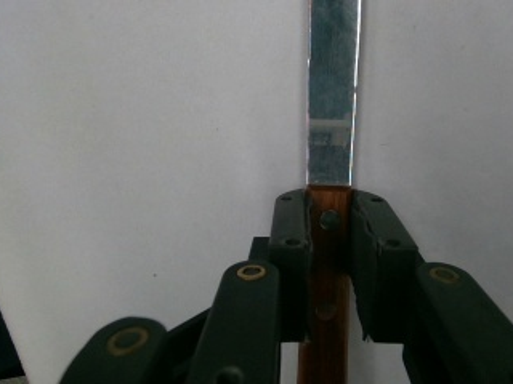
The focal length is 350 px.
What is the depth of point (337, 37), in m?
0.084
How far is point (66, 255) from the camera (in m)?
0.103
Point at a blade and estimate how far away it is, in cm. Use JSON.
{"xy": [332, 88], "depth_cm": 8.5}
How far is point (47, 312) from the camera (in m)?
0.104
